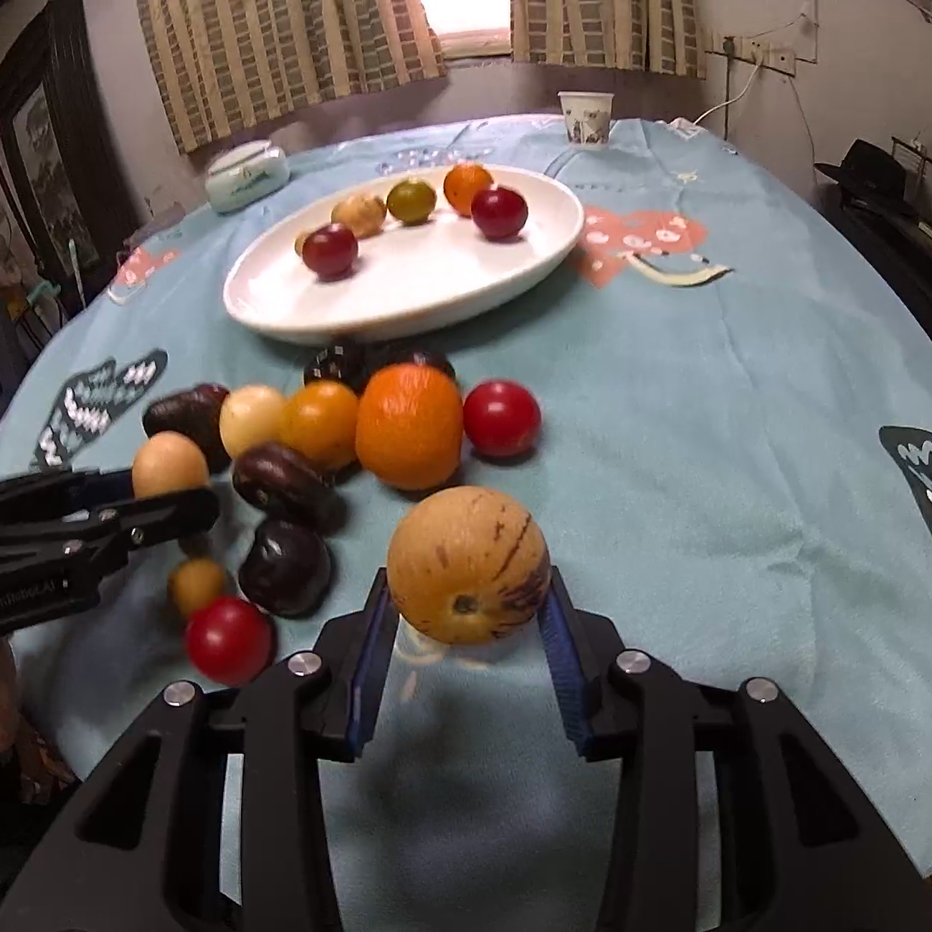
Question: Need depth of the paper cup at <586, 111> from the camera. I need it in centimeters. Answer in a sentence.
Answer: The paper cup at <586, 111> sits 40.2 cm from the camera.

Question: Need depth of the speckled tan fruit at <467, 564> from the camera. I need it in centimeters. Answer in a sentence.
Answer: The speckled tan fruit at <467, 564> sits 9.5 cm from the camera.

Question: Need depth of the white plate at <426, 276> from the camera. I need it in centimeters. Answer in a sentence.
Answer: The white plate at <426, 276> sits 26.5 cm from the camera.

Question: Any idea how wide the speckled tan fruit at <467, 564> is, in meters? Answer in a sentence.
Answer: Measured across, the speckled tan fruit at <467, 564> comes to 0.039 m.

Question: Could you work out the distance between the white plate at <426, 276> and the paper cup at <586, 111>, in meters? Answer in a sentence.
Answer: The distance separating the white plate at <426, 276> and the paper cup at <586, 111> is roughly 0.390 m.

